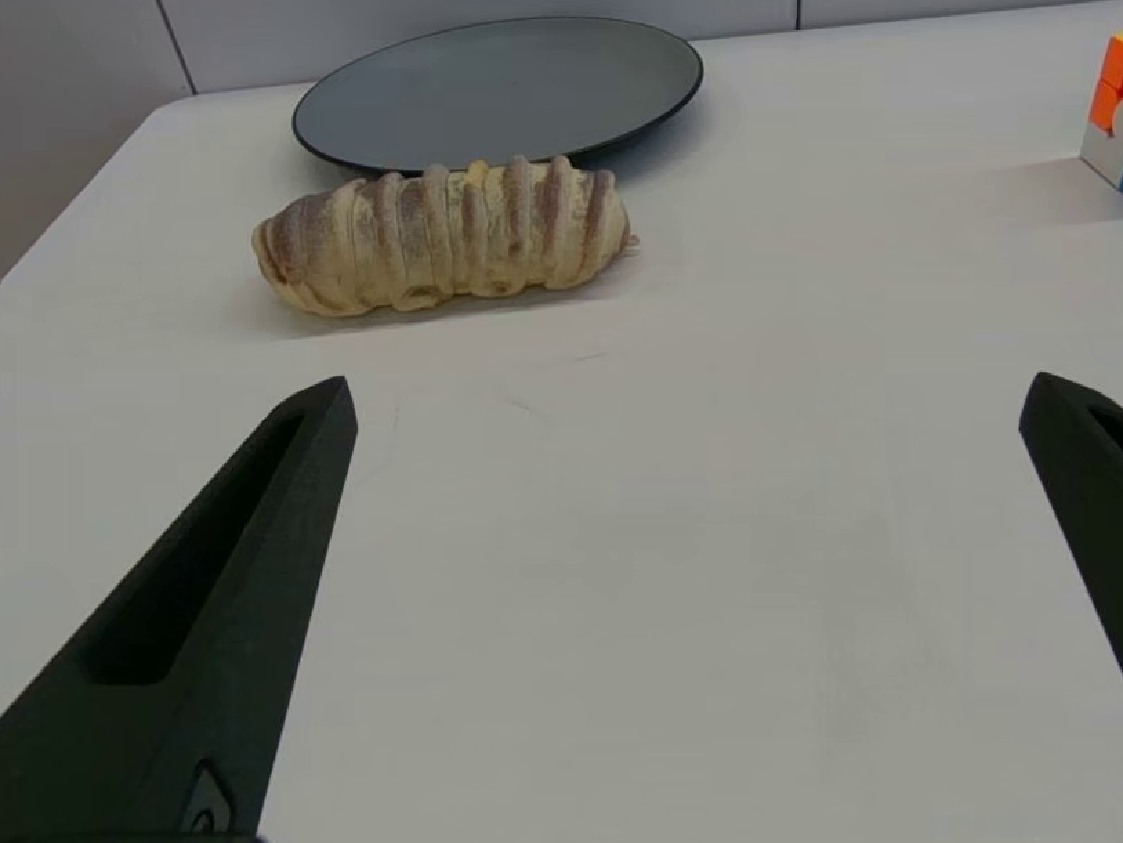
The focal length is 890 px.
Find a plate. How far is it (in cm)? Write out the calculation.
Position in the image: (538, 87)
Opposite edges: (294, 115), (702, 71)
Size in the image = sqrt((702 - 294)**2 + (115 - 71)**2) = 410 px
Physical size ~ 22.0 cm
Depth = focal length * physical size / size in the image = 890 * 22.0 / 410 = 47.8 cm
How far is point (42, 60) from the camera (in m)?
0.57
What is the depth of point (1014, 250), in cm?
36.6
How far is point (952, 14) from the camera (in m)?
0.59
